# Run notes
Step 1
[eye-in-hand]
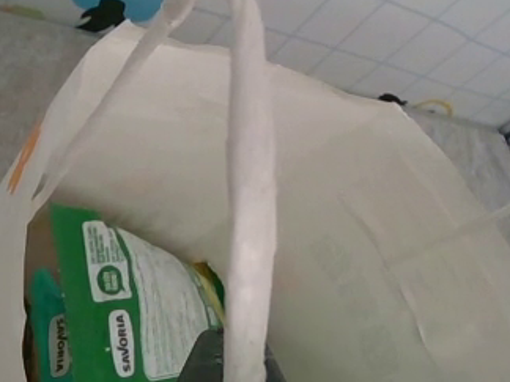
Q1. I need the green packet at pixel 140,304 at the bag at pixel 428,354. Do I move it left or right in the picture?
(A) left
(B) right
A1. (B) right

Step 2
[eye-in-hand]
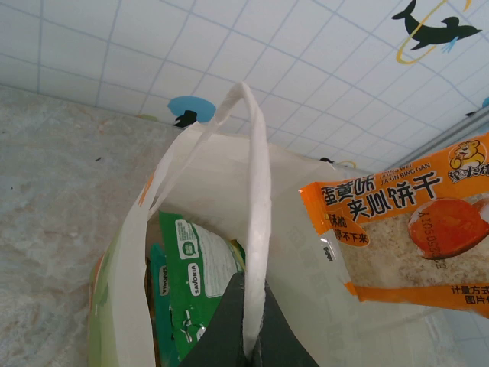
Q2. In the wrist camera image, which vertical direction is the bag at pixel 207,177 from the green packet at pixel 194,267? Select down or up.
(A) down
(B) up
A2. (B) up

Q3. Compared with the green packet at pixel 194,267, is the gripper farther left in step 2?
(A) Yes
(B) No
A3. (B) No

